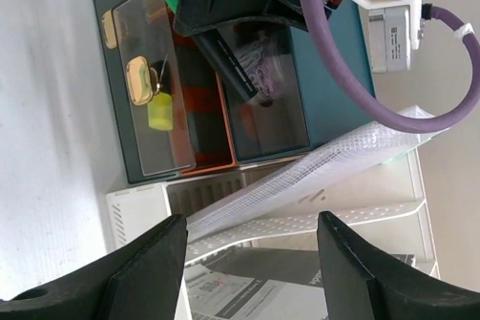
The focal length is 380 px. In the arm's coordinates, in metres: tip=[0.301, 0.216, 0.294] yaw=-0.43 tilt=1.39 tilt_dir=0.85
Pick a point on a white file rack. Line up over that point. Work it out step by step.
White file rack: pixel (381, 201)
Going straight down, the gripper lands: left of the image
Gap right in the image ≈ 0.360 m
Gap up in the image ≈ 0.102 m
Image right, in the arm's axes = (cos(yaw), sin(yaw)) = (cos(-0.43), sin(-0.43)) = (0.909, -0.417)
Image up, in the arm's axes = (-sin(yaw), cos(yaw)) = (0.417, 0.909)
Move = gap right * image right + gap up * image up = 0.360 * (0.909, -0.417) + 0.102 * (0.417, 0.909) = (0.370, -0.057) m
New position = tip + move = (0.301, 0.216) + (0.370, -0.057) = (0.671, 0.159) m
Distance to move = sqrt(0.370^2 + (-0.057)^2) = 0.374 m
Lined up before moving (within 0.02 m)? 0.374 >= 0.02, so no
